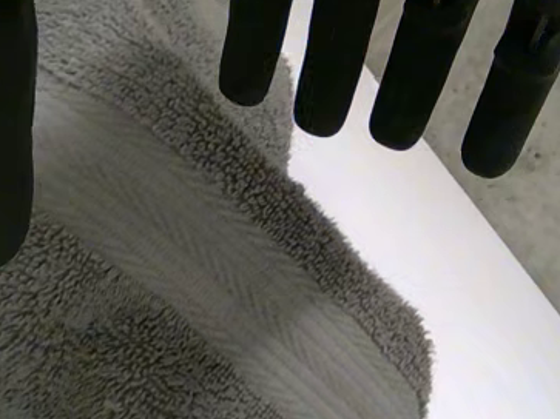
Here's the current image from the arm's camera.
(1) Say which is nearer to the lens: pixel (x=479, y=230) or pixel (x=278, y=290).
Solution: Pixel (x=278, y=290).
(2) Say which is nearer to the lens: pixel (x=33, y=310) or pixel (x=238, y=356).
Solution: Pixel (x=33, y=310).
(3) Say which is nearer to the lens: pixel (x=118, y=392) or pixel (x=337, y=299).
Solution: Pixel (x=118, y=392).
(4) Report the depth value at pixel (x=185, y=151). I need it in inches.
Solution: 7.0 inches.
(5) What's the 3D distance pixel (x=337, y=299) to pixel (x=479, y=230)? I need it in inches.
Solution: 16.9 inches.
